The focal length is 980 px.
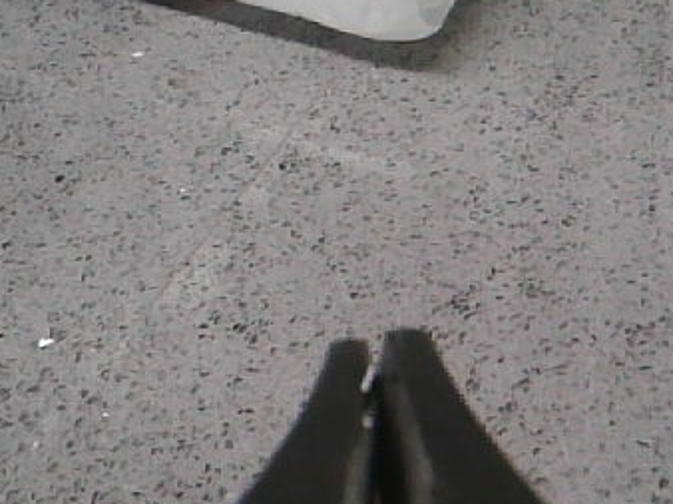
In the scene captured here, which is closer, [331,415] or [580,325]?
[331,415]

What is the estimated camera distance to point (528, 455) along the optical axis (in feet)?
0.828

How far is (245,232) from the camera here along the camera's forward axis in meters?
0.310

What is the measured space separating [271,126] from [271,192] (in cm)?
3.1

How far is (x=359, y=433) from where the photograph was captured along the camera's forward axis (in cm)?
9.2

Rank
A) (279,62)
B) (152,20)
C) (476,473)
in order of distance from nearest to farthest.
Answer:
(476,473), (279,62), (152,20)

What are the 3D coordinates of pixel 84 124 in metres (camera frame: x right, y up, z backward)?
(-0.089, 0.045, -0.350)

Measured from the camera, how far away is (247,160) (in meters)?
0.331

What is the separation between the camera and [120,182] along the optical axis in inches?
12.99

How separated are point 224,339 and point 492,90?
13.2 cm

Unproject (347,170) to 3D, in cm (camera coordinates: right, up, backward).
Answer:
(0.4, 2.7, -32.3)

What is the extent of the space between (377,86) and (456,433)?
0.268 metres

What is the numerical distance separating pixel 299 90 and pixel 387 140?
4.2 centimetres

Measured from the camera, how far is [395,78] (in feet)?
1.153

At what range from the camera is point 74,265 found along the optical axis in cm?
30.8

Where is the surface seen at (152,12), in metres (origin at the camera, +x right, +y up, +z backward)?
(-0.074, 0.096, -0.391)

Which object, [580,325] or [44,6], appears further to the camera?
[44,6]

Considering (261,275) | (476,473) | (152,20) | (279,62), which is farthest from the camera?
(152,20)

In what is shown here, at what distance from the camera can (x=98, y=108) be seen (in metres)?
0.355

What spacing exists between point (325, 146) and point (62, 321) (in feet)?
0.332

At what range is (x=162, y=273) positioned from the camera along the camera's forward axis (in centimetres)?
30.3

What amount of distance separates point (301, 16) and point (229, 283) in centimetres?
11.1

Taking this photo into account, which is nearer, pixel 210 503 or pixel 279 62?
pixel 210 503
